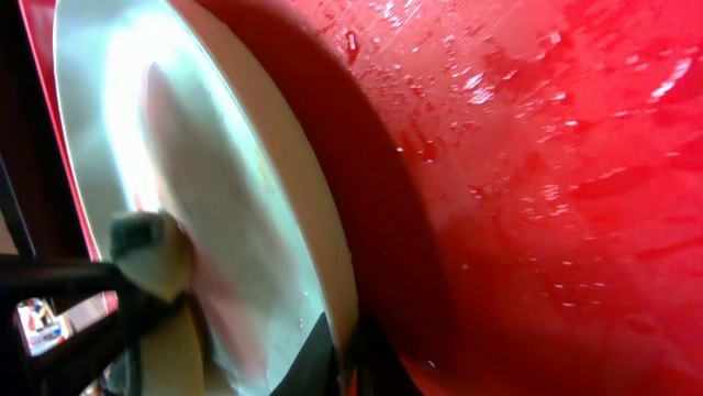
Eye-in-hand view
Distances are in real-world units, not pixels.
Operator: How far is it from the spot at (317,209) over to the spot at (376,106)?
Robot: 2.7 centimetres
Operator: How far from the camera would you say the spot at (187,237) is?
Robot: 15.7 centimetres
Operator: I need to know which of the spot at (332,307) and the spot at (138,145) is farther from the camera.
Robot: the spot at (138,145)
